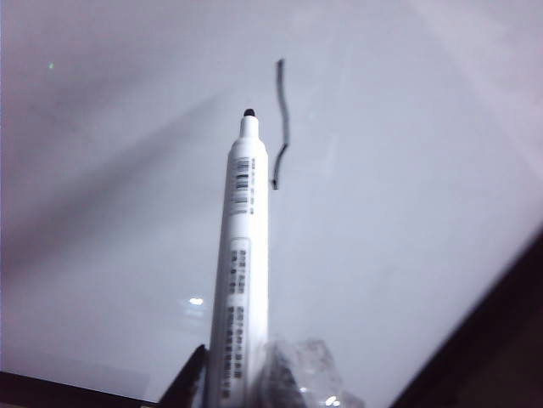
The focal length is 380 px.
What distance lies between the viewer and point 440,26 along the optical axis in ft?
0.60

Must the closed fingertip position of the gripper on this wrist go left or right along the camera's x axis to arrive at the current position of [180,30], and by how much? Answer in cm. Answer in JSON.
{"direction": "left", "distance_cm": 4.1}

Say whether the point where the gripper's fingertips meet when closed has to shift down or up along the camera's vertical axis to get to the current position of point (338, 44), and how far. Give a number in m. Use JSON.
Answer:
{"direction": "up", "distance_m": 0.116}

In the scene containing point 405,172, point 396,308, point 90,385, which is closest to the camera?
point 405,172

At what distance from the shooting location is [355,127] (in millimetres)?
223

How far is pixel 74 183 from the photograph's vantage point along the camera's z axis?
0.29 metres

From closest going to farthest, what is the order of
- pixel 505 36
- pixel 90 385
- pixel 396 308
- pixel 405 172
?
pixel 505 36 → pixel 405 172 → pixel 396 308 → pixel 90 385

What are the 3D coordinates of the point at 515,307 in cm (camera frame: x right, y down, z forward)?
(17.9, 7.8, 29.0)

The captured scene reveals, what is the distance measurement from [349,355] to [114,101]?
317 millimetres

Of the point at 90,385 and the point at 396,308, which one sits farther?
the point at 90,385

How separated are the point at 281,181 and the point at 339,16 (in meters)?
0.11

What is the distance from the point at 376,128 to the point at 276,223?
0.10 metres

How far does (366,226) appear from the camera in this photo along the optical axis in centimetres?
27.4

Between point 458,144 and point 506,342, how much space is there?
188 millimetres

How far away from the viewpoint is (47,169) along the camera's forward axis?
0.928ft

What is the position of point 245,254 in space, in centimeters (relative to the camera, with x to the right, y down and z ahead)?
(-0.8, 1.4, 10.3)

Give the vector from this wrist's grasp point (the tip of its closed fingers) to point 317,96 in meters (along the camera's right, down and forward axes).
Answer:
(0.032, -0.096, 0.118)

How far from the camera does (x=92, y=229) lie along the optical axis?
0.32m

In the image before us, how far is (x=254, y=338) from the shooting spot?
0.09 meters

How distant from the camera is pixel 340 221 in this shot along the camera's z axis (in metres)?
0.27

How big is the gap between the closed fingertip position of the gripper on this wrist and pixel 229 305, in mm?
12

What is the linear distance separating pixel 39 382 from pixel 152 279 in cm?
34.2

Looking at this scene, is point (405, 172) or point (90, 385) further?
point (90, 385)

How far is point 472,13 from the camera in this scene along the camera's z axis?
0.575ft

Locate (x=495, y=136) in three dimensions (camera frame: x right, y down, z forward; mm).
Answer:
(121, -37, 215)

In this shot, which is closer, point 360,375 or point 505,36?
point 505,36

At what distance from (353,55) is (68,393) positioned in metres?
0.58
